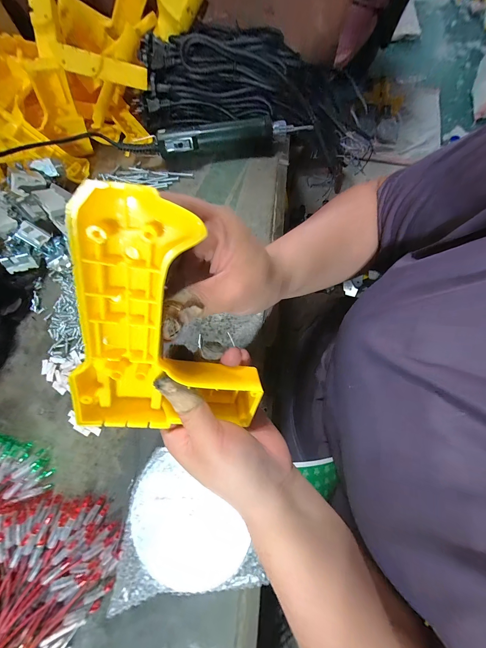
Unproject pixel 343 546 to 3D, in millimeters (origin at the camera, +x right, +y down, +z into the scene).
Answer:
(75, 167, 182)

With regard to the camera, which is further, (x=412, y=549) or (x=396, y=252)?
(x=396, y=252)

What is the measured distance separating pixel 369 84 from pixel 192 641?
90.17 inches

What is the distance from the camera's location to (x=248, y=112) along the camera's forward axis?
1.283 ft

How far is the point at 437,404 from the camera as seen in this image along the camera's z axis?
0.16 metres

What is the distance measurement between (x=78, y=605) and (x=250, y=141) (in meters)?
0.60

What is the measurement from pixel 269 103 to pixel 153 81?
0.18 m

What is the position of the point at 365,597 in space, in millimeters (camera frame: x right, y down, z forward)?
(85, 191, 170)

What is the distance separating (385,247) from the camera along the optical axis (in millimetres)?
269

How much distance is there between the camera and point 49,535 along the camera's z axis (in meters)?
0.24

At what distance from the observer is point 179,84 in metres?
0.38

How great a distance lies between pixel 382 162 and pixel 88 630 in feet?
6.74

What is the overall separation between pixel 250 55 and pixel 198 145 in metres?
0.15

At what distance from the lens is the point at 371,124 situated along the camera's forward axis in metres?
1.34

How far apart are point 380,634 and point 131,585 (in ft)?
0.63

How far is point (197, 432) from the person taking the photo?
0.513 feet

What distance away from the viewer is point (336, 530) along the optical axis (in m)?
0.19

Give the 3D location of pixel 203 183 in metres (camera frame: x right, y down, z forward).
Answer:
(-0.064, -0.229, 0.398)

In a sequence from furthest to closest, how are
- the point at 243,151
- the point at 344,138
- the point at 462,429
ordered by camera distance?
1. the point at 344,138
2. the point at 243,151
3. the point at 462,429

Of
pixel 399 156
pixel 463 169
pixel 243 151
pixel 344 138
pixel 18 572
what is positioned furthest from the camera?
pixel 399 156

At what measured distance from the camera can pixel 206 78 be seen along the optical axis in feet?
1.24

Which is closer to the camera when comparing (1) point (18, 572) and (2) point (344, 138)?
(1) point (18, 572)

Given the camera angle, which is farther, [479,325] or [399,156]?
[399,156]
